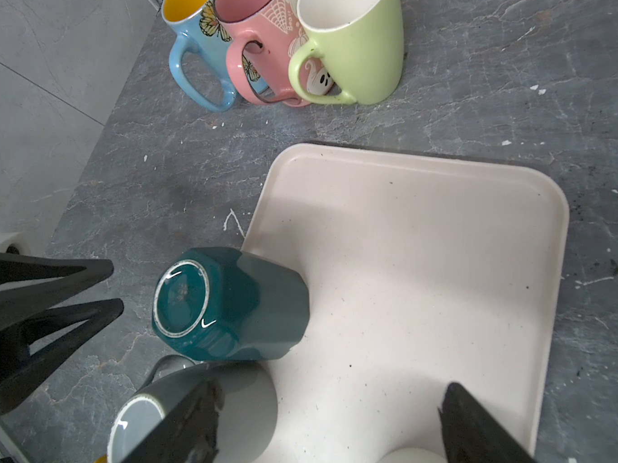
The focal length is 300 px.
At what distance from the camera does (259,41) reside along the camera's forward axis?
0.270 meters

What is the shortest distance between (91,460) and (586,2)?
25.58 inches

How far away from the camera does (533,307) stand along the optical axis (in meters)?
0.209

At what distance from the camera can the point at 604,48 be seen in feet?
0.761

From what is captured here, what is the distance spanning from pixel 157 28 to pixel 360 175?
523 mm

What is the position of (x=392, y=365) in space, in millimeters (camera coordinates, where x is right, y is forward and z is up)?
(67, 241, -99)

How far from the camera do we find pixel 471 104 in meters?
0.270

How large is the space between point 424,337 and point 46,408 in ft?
1.548

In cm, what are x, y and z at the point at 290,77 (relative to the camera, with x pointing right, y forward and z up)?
(-1.5, 26.2, 12.6)

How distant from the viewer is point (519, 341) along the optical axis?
20.8 centimetres

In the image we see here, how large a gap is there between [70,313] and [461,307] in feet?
0.964

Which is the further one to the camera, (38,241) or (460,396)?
(38,241)

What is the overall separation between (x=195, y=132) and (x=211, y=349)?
1.052 ft

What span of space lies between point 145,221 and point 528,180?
443 millimetres

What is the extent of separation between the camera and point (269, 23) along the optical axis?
0.259 metres

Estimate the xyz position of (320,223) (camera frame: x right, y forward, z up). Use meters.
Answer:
(0.012, 0.304, 0.008)

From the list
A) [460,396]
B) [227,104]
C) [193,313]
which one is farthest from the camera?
[227,104]

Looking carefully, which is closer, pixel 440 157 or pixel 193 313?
pixel 193 313

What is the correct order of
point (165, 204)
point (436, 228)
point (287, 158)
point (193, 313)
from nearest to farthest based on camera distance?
point (193, 313)
point (436, 228)
point (287, 158)
point (165, 204)

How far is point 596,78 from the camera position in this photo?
0.229m

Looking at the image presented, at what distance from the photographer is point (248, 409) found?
0.813 feet

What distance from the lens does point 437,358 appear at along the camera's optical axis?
0.228m

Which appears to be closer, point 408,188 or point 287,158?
point 408,188
